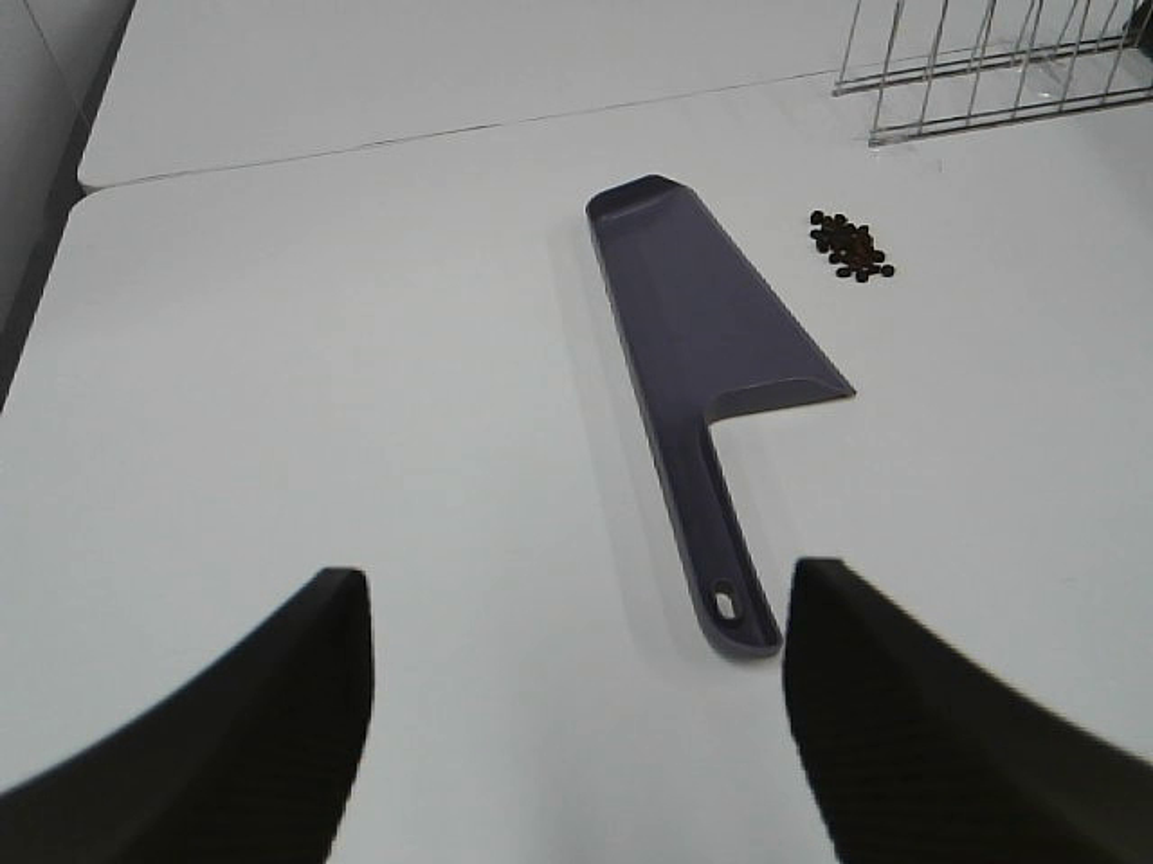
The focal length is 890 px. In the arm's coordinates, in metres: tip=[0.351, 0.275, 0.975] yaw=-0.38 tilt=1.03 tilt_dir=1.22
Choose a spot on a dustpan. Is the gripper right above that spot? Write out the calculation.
Dustpan: at (712, 344)
Where the gripper would land: below the picture
Offset right in the picture ≈ 0.071 m
Offset up in the picture ≈ 0.278 m
Picture right, in the arm's axes = (cos(yaw), sin(yaw)) = (cos(-0.38), sin(-0.38)) = (0.929, -0.371)
Picture up, in the arm's axes = (-sin(yaw), cos(yaw)) = (0.371, 0.929)
Move = offset right · picture right + offset up · picture up = 0.071 · (0.929, -0.371) + 0.278 · (0.371, 0.929) = (0.169, 0.232) m
New position = tip + move = (0.351, 0.275) + (0.169, 0.232) = (0.520, 0.507) m
Distance to move = √(0.169² + 0.232²) = 0.287 m
Lined up (within 0.02 m)? 0.287 ≥ 0.02, so no
